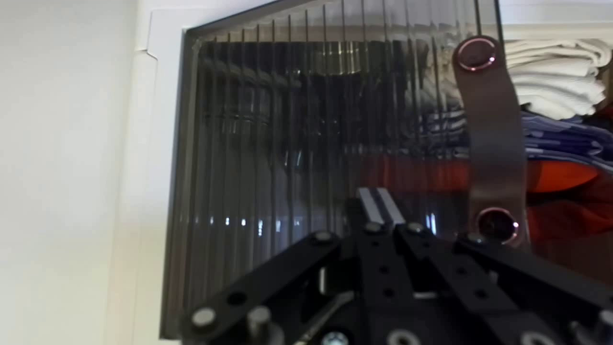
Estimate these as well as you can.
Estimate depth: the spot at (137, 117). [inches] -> 9.9 inches
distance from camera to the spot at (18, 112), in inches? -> 25.7 inches
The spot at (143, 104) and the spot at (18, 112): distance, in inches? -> 23.0 inches
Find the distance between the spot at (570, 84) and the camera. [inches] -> 11.3 inches
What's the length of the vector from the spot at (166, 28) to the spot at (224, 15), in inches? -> 1.7 inches
